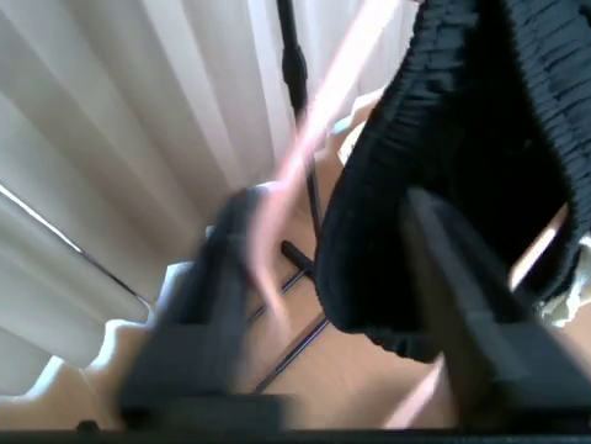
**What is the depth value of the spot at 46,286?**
Approximately 100.6 centimetres.

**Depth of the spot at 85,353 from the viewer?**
Approximately 125.4 centimetres.

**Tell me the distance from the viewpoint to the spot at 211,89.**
Approximately 104.0 centimetres.

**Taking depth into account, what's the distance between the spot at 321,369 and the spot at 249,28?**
Approximately 92.9 centimetres.

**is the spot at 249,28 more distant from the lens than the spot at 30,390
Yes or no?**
No.

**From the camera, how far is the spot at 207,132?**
Approximately 112.1 centimetres.

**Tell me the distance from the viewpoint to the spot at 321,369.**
Approximately 113.1 centimetres.

